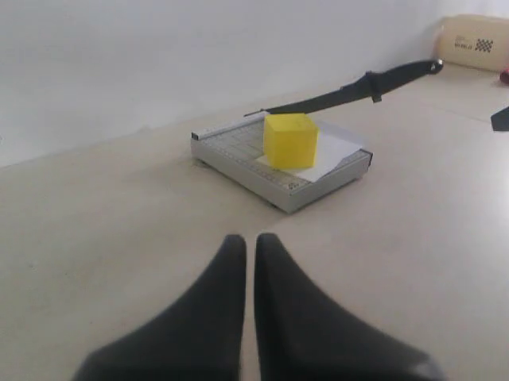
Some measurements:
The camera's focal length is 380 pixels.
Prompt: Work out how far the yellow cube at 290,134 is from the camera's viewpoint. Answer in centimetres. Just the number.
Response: 51.0

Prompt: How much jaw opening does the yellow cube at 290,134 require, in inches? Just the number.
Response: 3.0

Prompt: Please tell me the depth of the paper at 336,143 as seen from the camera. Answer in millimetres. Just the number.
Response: 611

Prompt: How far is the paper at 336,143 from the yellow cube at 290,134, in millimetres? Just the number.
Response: 132

